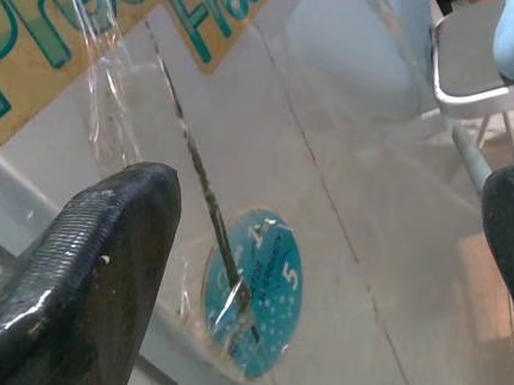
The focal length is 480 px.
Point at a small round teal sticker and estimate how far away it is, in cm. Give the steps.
Position in the image: (256, 335)
Edges: (252, 210), (252, 378)
Size in pixels = 378 - 210 = 168 px
Actual size ≈ 7.5 cm
Depth = focal length × actual size / size in pixels = 480 × 7.5 / 168 = 21.4 cm
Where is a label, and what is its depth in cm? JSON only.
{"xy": [2, 40], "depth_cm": 15.2}
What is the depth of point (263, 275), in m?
0.231
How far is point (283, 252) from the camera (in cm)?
25.0
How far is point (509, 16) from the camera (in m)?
0.754
